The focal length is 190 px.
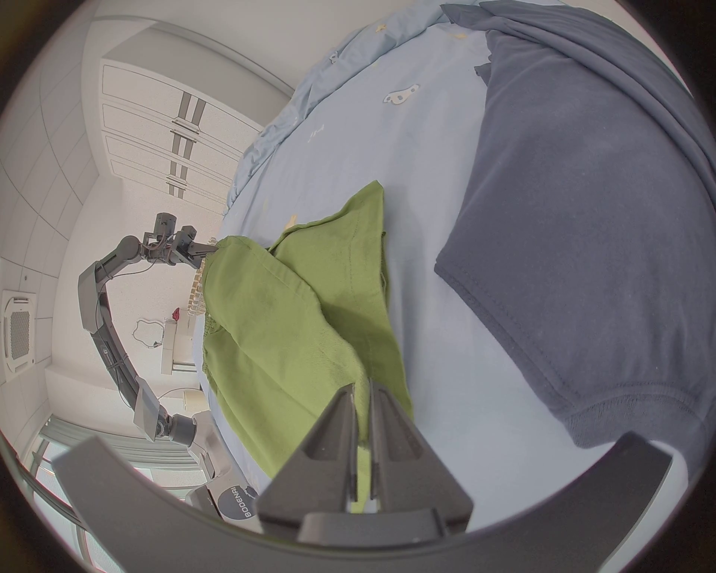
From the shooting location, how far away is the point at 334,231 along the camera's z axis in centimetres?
15.4

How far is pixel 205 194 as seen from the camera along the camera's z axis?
5.283 ft

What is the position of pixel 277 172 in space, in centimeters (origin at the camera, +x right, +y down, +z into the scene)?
(-20.8, -29.7, 43.7)

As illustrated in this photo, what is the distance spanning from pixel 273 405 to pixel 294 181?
0.35 meters

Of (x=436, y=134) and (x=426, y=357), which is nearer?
(x=426, y=357)

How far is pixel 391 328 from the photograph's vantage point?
0.367ft

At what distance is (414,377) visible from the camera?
0.10 metres

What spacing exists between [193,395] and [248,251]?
3685 millimetres

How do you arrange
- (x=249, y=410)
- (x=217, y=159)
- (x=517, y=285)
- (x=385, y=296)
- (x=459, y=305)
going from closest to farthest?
(x=517, y=285), (x=459, y=305), (x=385, y=296), (x=249, y=410), (x=217, y=159)

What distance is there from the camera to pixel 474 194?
0.307 feet

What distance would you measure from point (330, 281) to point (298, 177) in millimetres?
273

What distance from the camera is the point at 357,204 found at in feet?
0.51

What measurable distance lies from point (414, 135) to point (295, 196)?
0.21 meters

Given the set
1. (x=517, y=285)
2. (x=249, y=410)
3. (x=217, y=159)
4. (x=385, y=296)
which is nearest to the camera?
(x=517, y=285)

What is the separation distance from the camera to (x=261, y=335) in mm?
184

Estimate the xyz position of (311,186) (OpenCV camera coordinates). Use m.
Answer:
(-0.068, -0.150, 0.265)

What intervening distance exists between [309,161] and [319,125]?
14.0cm

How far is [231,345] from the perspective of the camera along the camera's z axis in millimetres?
287

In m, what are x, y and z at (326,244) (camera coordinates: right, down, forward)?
(-0.025, -0.035, 0.153)

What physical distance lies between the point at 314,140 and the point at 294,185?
0.12 metres

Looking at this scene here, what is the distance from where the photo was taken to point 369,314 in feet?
0.39

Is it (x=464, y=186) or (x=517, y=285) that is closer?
(x=517, y=285)
